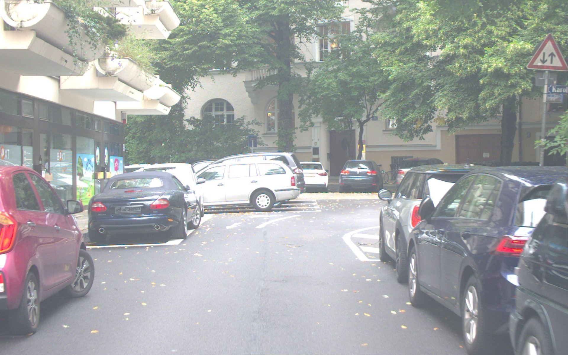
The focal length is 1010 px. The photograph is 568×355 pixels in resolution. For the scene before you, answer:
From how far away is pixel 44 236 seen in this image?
8525 mm

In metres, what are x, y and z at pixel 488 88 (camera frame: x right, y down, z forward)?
(8.39, -3.43, 41.27)

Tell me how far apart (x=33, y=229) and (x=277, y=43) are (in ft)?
133

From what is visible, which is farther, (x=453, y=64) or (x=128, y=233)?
(x=453, y=64)

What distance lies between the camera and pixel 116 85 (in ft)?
82.4

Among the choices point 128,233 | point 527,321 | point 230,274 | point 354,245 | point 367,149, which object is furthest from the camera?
point 367,149

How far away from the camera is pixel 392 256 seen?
14435 millimetres

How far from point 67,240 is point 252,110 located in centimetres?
4895

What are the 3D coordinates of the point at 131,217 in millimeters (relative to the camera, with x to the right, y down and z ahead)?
(-2685, 773, 18081)

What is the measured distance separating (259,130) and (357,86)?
798 cm

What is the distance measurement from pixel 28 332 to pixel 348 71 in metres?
37.8

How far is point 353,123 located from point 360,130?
0.59 metres

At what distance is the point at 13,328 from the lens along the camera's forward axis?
833 cm

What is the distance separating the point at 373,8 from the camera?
2132 inches

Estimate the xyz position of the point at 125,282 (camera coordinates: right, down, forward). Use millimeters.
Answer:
(-1927, 1323, 12467)

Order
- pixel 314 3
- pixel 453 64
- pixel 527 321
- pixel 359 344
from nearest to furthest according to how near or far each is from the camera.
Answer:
pixel 527 321 → pixel 359 344 → pixel 453 64 → pixel 314 3

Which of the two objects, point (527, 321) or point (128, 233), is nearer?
point (527, 321)

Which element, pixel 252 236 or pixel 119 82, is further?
pixel 119 82

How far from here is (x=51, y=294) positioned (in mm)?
9330

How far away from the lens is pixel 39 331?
8604 millimetres

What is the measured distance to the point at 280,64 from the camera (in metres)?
46.6

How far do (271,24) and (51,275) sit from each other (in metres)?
42.7

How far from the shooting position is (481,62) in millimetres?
39104
